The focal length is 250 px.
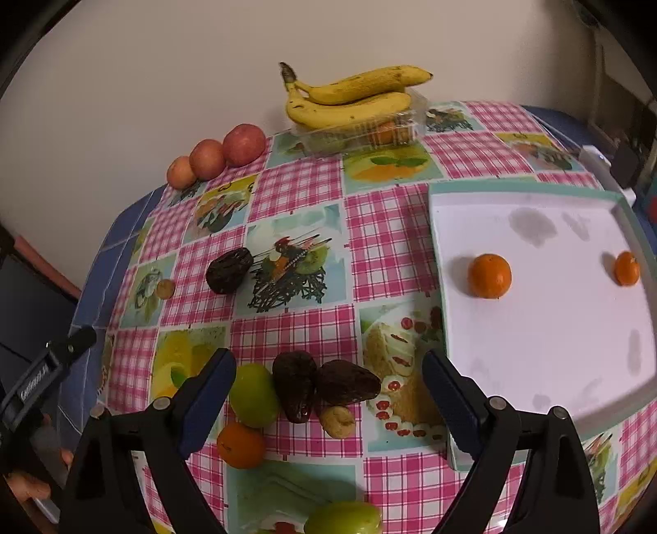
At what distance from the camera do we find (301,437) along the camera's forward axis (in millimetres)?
165

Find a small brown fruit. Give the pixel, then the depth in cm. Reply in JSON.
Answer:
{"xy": [165, 288], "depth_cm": 26.9}

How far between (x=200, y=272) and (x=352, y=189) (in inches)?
8.18

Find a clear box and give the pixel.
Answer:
[361, 134]

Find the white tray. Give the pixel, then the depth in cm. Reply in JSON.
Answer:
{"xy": [534, 193], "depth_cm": 18.1}

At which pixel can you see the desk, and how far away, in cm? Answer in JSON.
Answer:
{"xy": [390, 230], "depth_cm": 23.3}

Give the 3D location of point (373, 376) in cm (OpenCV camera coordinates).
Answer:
(3.1, 6.4, 16.1)

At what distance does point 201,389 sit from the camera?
76 mm

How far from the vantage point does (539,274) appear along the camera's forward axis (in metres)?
0.16

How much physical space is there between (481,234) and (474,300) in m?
0.07

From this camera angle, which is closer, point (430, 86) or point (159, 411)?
point (159, 411)

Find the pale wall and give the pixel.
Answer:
[164, 62]

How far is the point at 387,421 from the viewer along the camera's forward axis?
15.6cm

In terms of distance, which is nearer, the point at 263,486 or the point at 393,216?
the point at 263,486

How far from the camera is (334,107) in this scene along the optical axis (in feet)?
0.91

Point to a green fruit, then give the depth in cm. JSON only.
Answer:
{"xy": [253, 395], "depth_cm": 16.0}

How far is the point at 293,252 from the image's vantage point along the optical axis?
0.839 feet

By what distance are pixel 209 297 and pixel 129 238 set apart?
0.37 m

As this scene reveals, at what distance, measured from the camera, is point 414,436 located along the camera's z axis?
5.70 inches

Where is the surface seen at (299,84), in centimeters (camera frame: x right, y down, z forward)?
(-3.8, -27.4, 26.8)

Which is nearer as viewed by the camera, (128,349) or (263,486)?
(263,486)

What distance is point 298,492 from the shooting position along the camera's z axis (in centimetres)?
14.2

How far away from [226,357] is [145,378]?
23.9 centimetres
